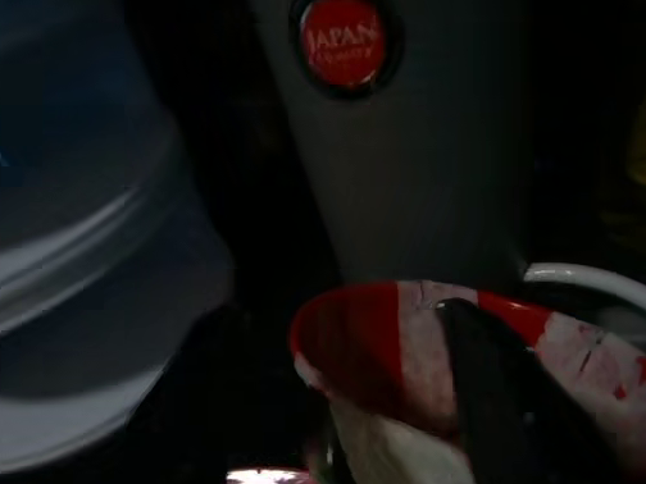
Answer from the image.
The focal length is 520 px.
How far is the red-and-white wrapper near <390, 377> from me, looking through this camera, in centimetres? Answer in a sentence. -> The scene depth at the red-and-white wrapper near <390, 377> is 20.0 centimeters.
whether the spot at <24, 286> is farther from the viewer than the red badge near <345, 36>
Reply YES or NO. -> YES
Please tell me the depth of the spot at <380, 3> as seen from the camera. Answer in centimetres. Answer in a sentence. -> The range from the camera to the spot at <380, 3> is 18.0 centimeters.
